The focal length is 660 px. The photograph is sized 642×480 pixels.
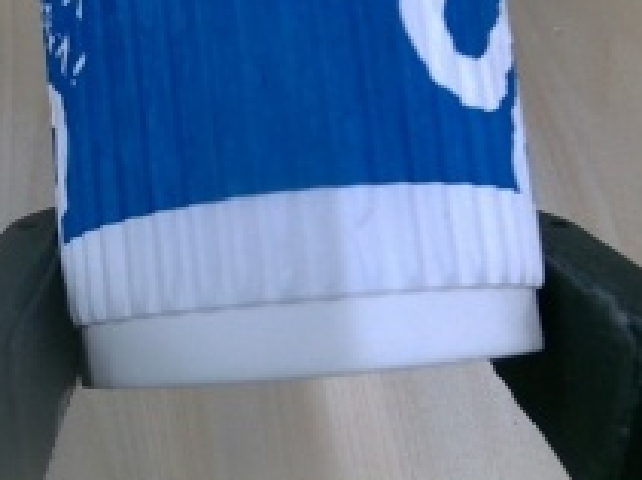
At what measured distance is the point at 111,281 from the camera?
0.07m

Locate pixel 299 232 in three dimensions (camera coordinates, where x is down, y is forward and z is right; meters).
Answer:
(-0.001, 0.064, -0.002)

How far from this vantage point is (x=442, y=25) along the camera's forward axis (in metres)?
0.07

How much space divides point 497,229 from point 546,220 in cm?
2.4

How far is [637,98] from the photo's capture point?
21.3 cm

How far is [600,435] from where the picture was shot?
0.08m

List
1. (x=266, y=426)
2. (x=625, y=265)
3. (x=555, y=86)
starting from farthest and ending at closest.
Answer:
(x=555, y=86)
(x=266, y=426)
(x=625, y=265)

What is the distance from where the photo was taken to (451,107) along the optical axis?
0.07 m

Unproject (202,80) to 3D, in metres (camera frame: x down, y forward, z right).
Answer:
(-0.016, 0.064, -0.012)

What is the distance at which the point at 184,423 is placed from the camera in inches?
7.11

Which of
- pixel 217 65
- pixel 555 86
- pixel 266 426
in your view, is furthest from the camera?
pixel 555 86

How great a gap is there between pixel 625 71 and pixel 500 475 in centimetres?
12.6

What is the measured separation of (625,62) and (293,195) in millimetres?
186

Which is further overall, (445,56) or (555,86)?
(555,86)

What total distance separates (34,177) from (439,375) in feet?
0.43

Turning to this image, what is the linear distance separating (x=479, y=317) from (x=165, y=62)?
41mm

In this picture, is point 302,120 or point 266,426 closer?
point 302,120

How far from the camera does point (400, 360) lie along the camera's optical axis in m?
0.07

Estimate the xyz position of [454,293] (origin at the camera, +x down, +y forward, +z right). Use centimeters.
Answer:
(0.5, 7.0, 1.3)

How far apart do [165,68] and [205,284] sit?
0.02 meters

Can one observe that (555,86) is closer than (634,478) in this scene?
No

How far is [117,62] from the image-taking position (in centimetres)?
6.6

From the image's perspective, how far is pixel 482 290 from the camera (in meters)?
0.07
